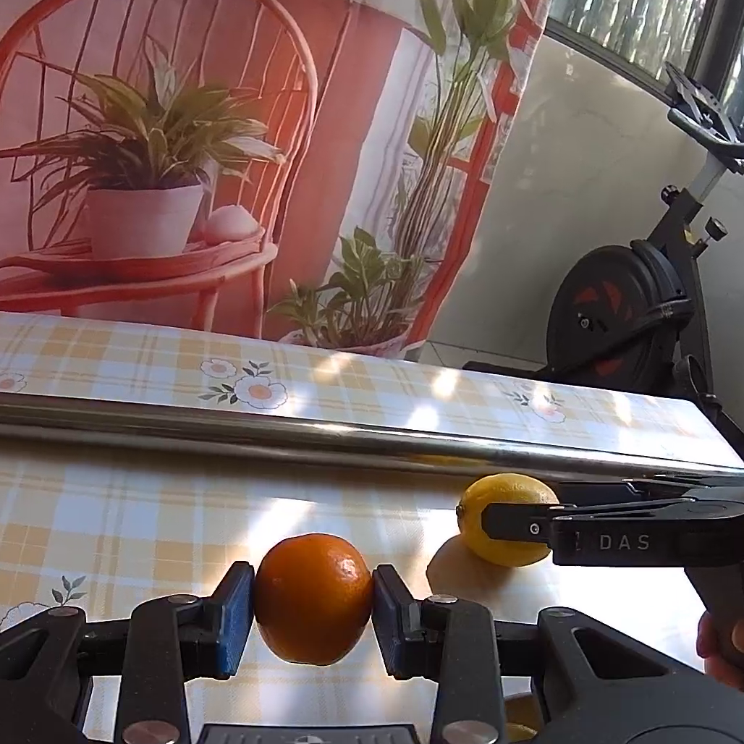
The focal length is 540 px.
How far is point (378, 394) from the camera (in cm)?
42.8
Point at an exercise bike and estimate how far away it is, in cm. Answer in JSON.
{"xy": [627, 318], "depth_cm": 113.5}
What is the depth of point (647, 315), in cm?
105.0
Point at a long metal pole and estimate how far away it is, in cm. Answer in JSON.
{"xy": [137, 425], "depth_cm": 30.1}
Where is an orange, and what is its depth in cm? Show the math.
Pixel: (313, 582)
Edges: (313, 533), (313, 664)
Apparent size = 664 − 533 = 131 px
Real size ≈ 3.6 cm
Depth = focal length × real size / apparent size = 540 × 3.6 / 131 = 14.8 cm
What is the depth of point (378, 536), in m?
0.310
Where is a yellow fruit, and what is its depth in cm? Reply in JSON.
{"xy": [502, 488], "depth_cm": 29.4}
